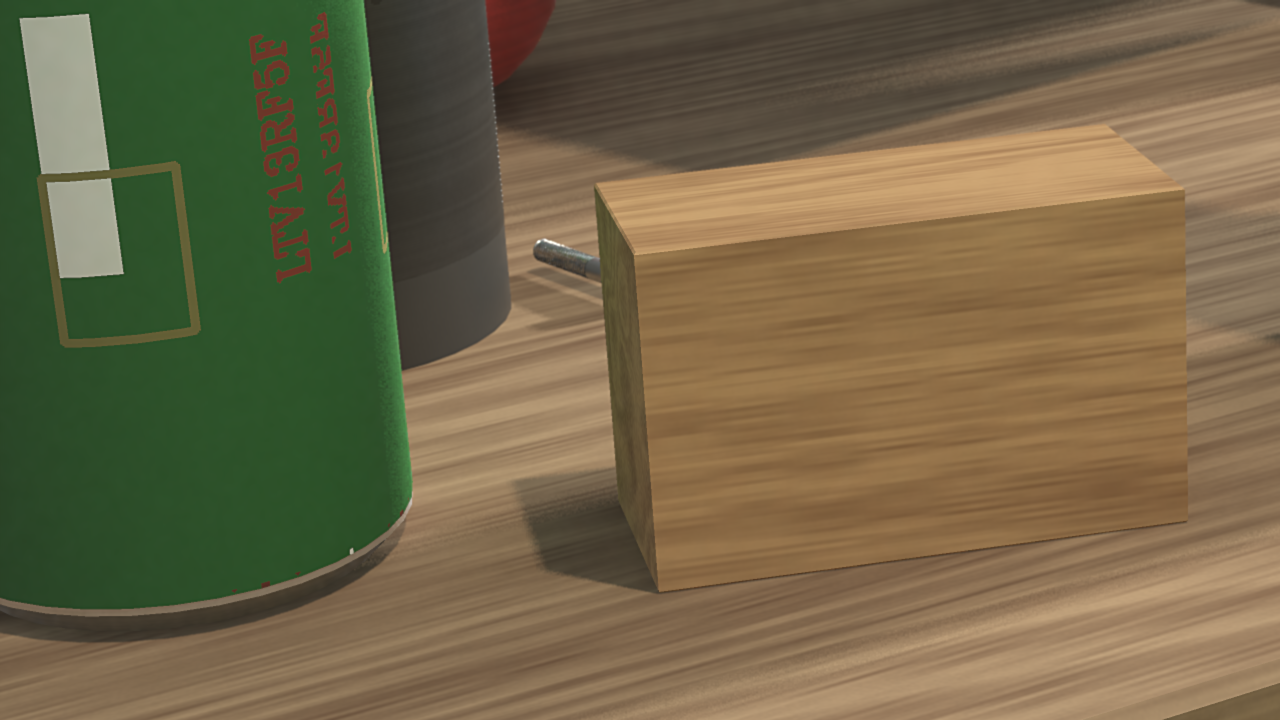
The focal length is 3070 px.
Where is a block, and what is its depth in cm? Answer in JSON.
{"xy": [895, 353], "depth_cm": 39.5}
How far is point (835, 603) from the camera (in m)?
0.39
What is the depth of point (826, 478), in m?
0.40
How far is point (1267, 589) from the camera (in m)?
0.39
